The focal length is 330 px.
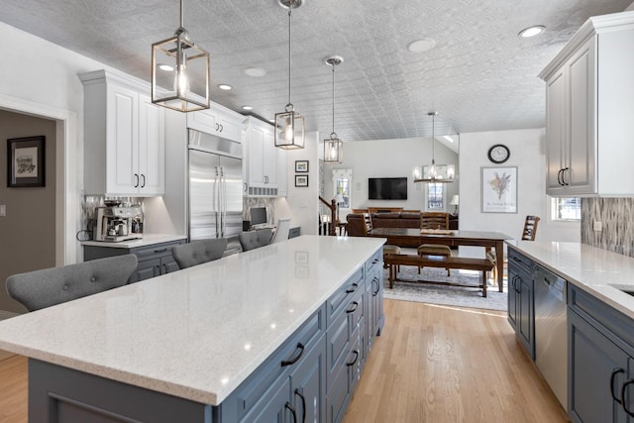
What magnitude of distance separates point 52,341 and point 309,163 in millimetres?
5443

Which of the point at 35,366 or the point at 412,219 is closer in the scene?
the point at 35,366

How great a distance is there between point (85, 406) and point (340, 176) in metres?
12.6

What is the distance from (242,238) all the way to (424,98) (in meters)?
3.14

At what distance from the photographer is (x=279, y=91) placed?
4.19 metres

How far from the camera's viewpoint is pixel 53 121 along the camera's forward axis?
316cm

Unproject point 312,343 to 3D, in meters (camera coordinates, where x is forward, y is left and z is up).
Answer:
(1.28, 0.02, -0.50)

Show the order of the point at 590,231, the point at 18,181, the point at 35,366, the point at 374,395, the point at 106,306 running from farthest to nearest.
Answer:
the point at 18,181 → the point at 590,231 → the point at 374,395 → the point at 106,306 → the point at 35,366

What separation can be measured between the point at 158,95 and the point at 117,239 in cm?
205

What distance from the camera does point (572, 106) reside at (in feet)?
7.40

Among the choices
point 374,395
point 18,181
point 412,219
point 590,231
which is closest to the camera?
point 374,395

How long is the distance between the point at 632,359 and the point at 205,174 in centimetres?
387

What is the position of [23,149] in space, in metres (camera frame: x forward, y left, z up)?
(3.32, 2.92, 0.62)

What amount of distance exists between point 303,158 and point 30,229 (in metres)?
4.07

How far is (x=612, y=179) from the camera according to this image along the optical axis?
1958 millimetres

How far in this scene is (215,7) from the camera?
7.63 ft

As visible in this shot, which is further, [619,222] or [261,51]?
[261,51]

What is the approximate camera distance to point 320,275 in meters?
1.66

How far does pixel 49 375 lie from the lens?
869 millimetres

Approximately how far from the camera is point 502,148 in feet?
21.2

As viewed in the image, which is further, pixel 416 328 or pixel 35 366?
pixel 416 328

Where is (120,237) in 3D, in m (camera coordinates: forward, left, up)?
(3.14, 1.85, -0.24)

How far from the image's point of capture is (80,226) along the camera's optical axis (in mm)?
3180
